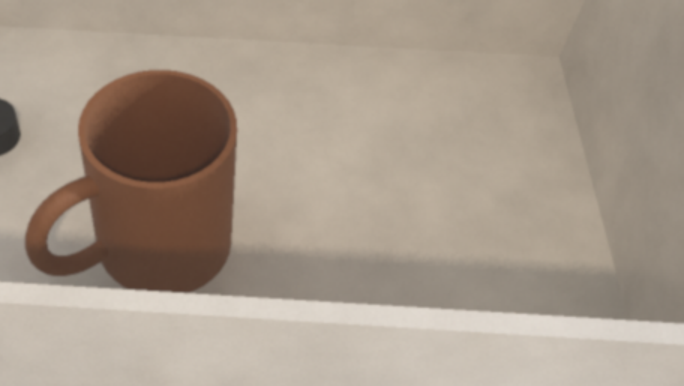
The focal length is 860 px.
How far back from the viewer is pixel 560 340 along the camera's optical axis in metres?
0.238

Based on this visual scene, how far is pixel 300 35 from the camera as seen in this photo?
1.759ft

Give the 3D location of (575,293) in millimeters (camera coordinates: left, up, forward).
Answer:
(-116, -51, 451)

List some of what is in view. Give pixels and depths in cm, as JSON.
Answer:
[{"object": "mug", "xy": [146, 217], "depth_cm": 36.3}]

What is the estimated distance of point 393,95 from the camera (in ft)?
1.713

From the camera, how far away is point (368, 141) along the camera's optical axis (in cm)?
49.7

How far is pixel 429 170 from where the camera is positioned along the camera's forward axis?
489 mm

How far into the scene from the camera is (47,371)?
251 mm

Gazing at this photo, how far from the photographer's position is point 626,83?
0.464 meters

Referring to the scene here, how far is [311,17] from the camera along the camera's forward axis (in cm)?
52.5
